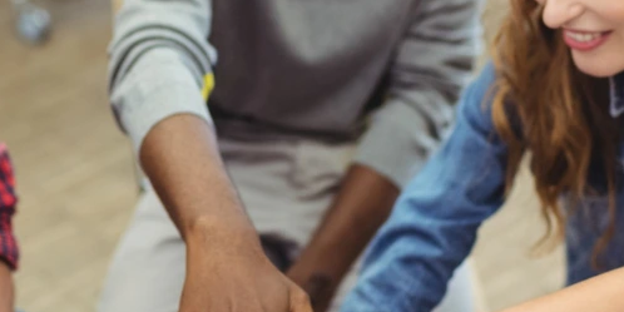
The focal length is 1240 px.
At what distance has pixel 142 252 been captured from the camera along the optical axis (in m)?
1.73

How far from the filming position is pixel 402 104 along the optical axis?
1849 millimetres

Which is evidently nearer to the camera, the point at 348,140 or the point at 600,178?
the point at 600,178

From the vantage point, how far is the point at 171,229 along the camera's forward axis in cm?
175

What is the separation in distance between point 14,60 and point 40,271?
975 millimetres

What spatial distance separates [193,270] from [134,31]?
1.34 ft

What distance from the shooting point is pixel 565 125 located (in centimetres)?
147

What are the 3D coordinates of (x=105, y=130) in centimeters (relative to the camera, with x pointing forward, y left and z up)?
(302, 51, 6)

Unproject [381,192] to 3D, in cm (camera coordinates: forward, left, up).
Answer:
(178, -10, -5)

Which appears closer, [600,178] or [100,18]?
[600,178]

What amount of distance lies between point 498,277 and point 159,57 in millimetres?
1095

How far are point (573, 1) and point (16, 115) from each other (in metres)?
2.00

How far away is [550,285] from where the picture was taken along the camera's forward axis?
2452 millimetres

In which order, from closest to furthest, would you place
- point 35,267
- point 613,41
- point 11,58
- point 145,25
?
point 613,41 < point 145,25 < point 35,267 < point 11,58

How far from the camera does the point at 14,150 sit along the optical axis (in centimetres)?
294

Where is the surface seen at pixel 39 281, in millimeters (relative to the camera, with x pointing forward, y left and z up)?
(2489, 552, -254)

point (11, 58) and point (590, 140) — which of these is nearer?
point (590, 140)

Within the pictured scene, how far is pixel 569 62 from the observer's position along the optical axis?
1456mm

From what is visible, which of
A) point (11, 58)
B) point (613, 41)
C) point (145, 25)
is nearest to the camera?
point (613, 41)

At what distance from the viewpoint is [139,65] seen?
161 cm

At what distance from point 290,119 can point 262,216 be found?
0.17 m

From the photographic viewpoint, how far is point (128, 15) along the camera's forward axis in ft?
5.52

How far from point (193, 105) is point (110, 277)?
33cm
